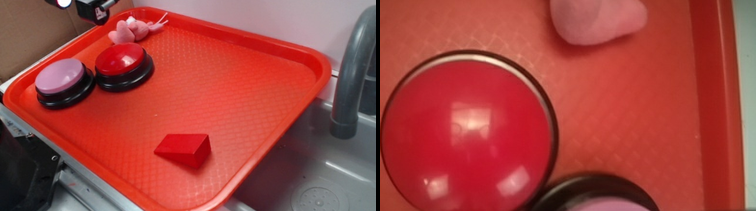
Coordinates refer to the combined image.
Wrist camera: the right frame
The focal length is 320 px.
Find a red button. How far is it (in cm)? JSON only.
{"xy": [468, 140], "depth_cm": 13.4}
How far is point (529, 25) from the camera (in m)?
0.17
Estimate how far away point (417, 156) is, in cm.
13.3
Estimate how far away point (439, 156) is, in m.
0.13
